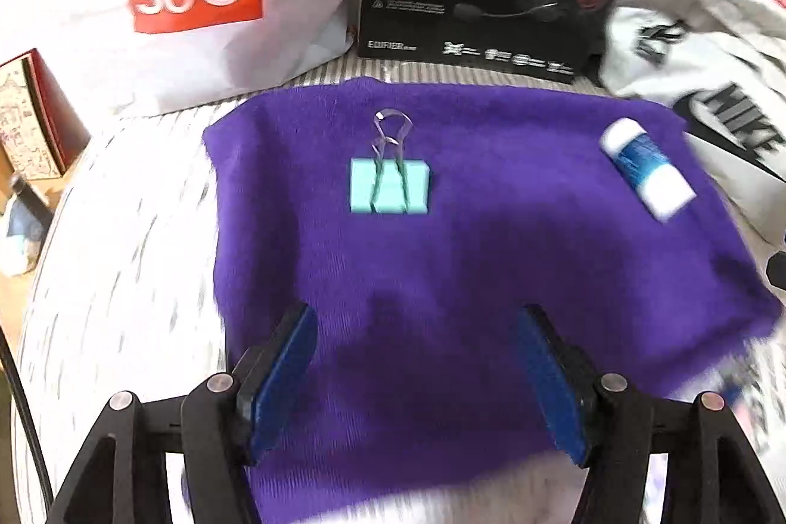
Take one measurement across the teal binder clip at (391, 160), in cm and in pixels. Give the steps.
Actual size ~ 3.9 cm
Edge pixels: (352, 160), (424, 161)
Size in pixels = sqrt((424 - 352)**2 + (161 - 160)**2) = 72 px
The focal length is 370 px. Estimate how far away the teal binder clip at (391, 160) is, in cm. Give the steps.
Distance from the camera = focal length * actual size / size in pixels = 370 * 3.9 / 72 = 20.0 cm
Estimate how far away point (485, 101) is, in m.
0.231
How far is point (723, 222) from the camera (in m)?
0.210
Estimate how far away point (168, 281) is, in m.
0.166
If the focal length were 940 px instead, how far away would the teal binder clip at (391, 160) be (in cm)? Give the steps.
Distance from the camera = focal length * actual size / size in pixels = 940 * 3.9 / 72 = 50.9 cm
